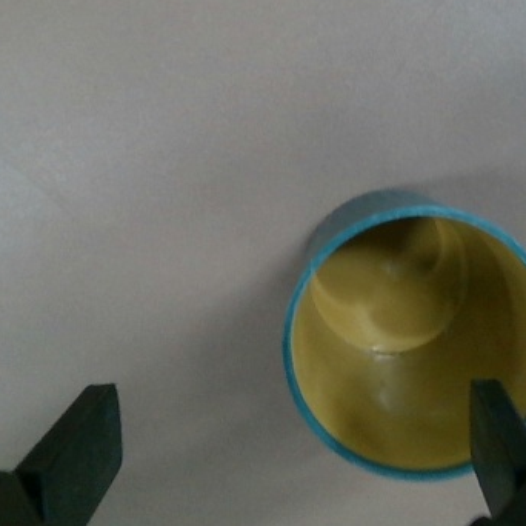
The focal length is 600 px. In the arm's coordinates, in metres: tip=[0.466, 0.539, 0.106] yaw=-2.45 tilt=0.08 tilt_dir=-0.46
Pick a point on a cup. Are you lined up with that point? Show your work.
Cup: pixel (423, 334)
Spot straight below the gripper: (299, 374)
Error right in the picture ≈ 0.047 m
Error up in the picture ≈ -0.015 m, after correcting for the viewing angle (in raw pixels, the point is above the landing spot)
Picture right, in the arm's axes = (cos(yaw), sin(yaw)) = (cos(-2.45), sin(-2.45)) = (-0.770, -0.638)
Picture up, in the arm's axes = (-sin(yaw), cos(yaw)) = (0.638, -0.770)
Move = error right × picture right + error up × picture up = 0.047 × (-0.770, -0.638) + (-0.015) × (0.638, -0.770) = (-0.046, -0.018) m
Goal = tip + move = (0.466, 0.539) + (-0.046, -0.018) = (0.420, 0.521) m
Distance to move = √((-0.046)² + (-0.018)²) = 0.049 m
Lined up (within 0.02 m)? 0.049 ≥ 0.02, so no
